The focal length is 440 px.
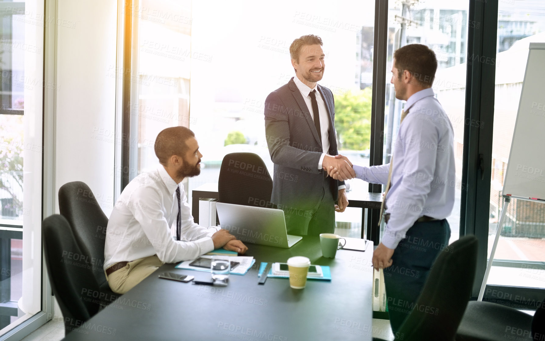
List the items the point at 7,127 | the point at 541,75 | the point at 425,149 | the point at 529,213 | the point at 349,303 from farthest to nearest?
the point at 529,213
the point at 541,75
the point at 7,127
the point at 425,149
the point at 349,303

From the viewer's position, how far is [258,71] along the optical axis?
12.4 feet

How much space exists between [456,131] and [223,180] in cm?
195

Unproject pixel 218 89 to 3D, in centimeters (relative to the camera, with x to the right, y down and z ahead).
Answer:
(-47, -70, 382)

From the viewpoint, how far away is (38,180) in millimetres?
2770

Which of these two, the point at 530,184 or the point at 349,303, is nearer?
the point at 349,303

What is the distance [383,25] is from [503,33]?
901 millimetres

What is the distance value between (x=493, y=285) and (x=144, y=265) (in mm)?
2872

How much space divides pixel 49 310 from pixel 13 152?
113 cm

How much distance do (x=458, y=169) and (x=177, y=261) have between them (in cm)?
259

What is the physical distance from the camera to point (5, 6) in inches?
95.2

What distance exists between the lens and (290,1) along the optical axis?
12.1ft

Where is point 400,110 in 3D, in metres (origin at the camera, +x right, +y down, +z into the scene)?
(1.06, -0.50, 3.65)

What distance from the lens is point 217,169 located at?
392 centimetres

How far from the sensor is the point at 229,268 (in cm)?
164

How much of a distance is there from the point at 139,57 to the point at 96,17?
63 centimetres

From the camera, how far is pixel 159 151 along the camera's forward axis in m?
2.16

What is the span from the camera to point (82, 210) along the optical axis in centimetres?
202

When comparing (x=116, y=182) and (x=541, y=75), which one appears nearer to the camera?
(x=541, y=75)

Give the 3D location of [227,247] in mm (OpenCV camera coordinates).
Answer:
(-193, 334, 1905)

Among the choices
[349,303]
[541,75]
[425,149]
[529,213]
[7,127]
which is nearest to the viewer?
[349,303]

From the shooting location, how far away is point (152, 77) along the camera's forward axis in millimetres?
3742
